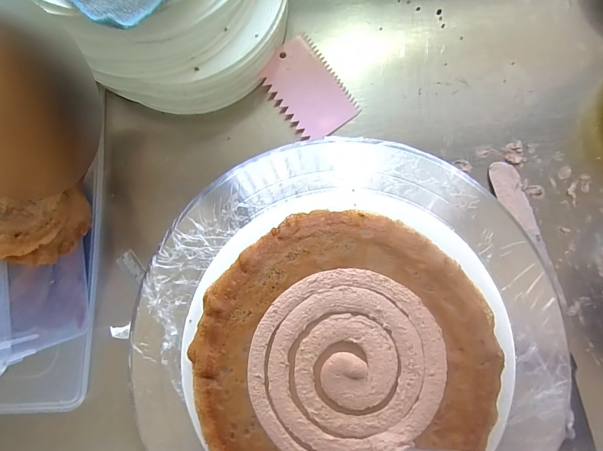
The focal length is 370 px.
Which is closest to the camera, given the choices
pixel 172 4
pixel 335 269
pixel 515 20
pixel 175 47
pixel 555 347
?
pixel 335 269

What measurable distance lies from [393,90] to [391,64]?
31 millimetres

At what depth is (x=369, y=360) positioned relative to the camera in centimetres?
20.8

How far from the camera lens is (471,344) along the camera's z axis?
0.692 feet

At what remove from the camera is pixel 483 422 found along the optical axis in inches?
8.21

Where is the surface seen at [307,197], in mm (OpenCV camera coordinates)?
(4, -20, 262)

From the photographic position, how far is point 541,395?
239 millimetres

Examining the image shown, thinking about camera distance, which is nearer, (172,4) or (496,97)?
(172,4)

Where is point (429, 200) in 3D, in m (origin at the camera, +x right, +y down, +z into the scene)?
(0.089, -0.017, 0.254)

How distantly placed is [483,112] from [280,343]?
33.9 centimetres

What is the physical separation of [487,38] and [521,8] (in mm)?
51

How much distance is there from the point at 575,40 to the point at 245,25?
0.358m

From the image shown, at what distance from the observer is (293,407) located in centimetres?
20.9

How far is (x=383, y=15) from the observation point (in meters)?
0.412

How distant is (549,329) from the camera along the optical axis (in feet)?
0.797

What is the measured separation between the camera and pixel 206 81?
36.1 cm

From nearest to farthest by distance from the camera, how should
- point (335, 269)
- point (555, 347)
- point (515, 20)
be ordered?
point (335, 269)
point (555, 347)
point (515, 20)

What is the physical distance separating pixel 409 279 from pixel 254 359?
0.103m

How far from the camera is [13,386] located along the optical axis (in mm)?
363

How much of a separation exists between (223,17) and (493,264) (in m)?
0.309

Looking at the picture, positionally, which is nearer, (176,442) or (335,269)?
(335,269)

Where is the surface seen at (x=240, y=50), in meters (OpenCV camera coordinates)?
(-0.059, -0.169, 0.353)

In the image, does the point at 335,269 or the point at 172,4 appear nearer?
the point at 335,269
